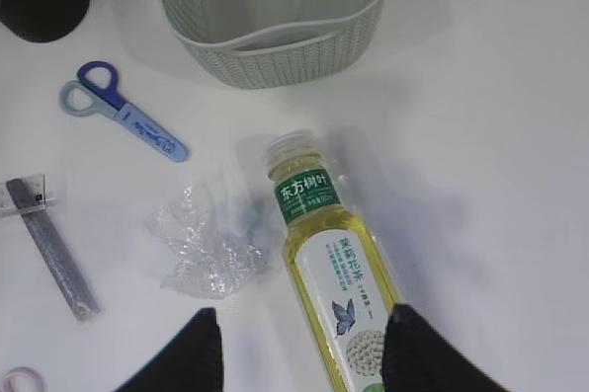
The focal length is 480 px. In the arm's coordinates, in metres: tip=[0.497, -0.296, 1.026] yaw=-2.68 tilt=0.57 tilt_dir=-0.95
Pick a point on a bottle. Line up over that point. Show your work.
Bottle: at (332, 296)
Where the gripper would land: (323, 299)
Gap right in the image ≈ 0.005 m
Gap up in the image ≈ 0.002 m
Image right, in the arm's axes = (cos(yaw), sin(yaw)) = (cos(-2.68), sin(-2.68)) = (-0.895, -0.445)
Image up, in the arm's axes = (-sin(yaw), cos(yaw)) = (0.445, -0.895)
Move = gap right * image right + gap up * image up = 0.005 * (-0.895, -0.445) + 0.002 * (0.445, -0.895) = (-0.004, -0.004) m
New position = tip + move = (0.497, -0.296) + (-0.004, -0.004) = (0.493, -0.300) m
Distance to move = sqrt((-0.004)^2 + (-0.004)^2) = 0.006 m
Lined up already (within 0.02 m)? 0.006 < 0.02, so yes
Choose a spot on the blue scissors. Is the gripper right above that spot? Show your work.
Blue scissors: at (126, 111)
Where the gripper would land: (323, 299)
Gap right in the image ≈ -0.162 m
Gap up in the image ≈ 0.150 m
Image right, in the arm's axes = (cos(yaw), sin(yaw)) = (cos(-2.68), sin(-2.68)) = (-0.895, -0.445)
Image up, in the arm's axes = (-sin(yaw), cos(yaw)) = (0.445, -0.895)
Move = gap right * image right + gap up * image up = -0.162 * (-0.895, -0.445) + 0.150 * (0.445, -0.895) = (0.212, -0.062) m
New position = tip + move = (0.497, -0.296) + (0.212, -0.062) = (0.709, -0.358) m
Distance to move = sqrt(0.212^2 + (-0.062)^2) = 0.221 m
Lined up (within 0.02 m)? 0.221 >= 0.02, so no
